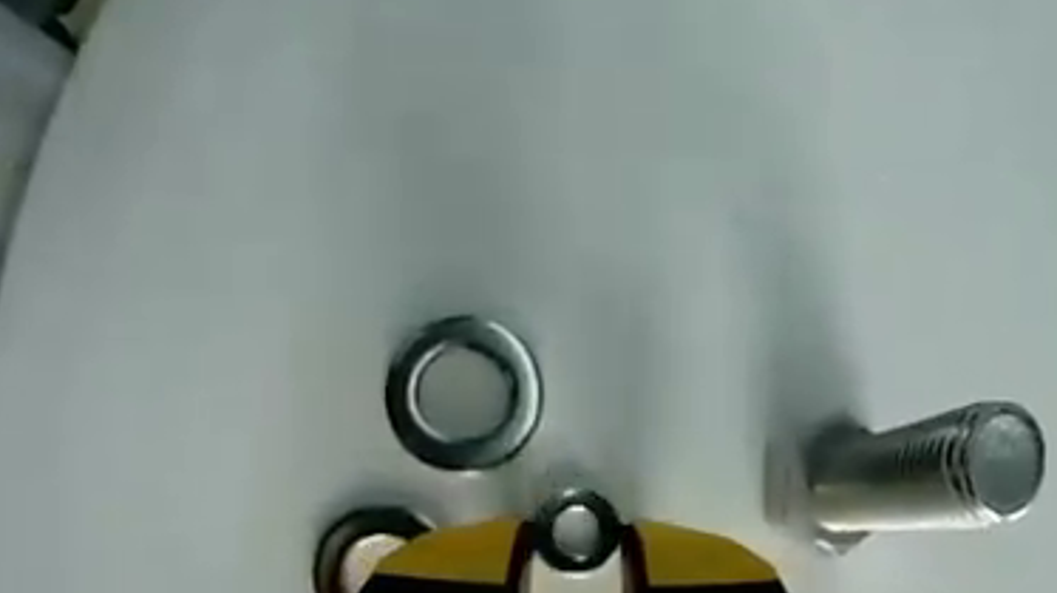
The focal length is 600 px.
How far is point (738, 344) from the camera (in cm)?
13.9
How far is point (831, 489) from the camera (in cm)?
10.4
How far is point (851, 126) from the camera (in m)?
0.166
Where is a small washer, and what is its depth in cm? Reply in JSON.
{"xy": [480, 336], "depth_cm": 13.8}
